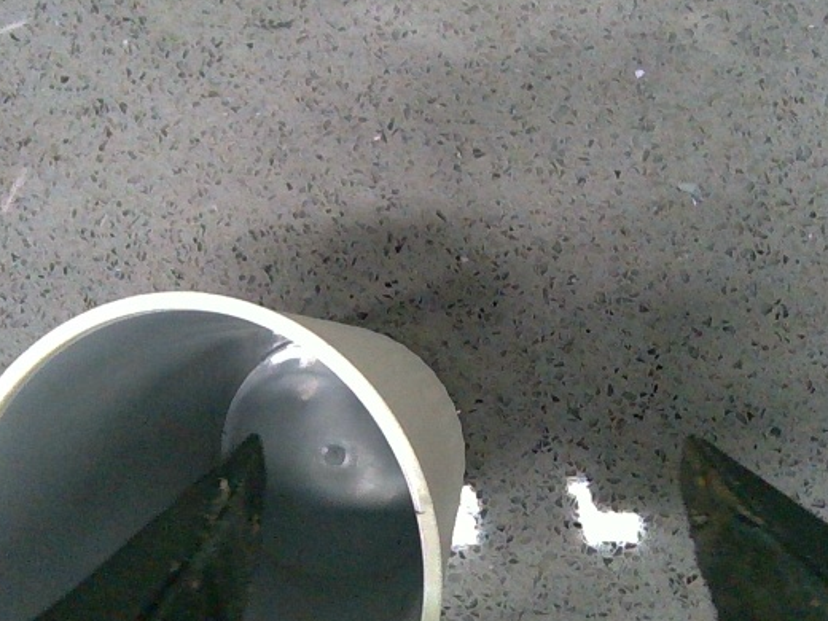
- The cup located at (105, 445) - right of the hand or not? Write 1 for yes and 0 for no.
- 0
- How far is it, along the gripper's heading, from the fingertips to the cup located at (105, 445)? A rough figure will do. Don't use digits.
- Two centimetres
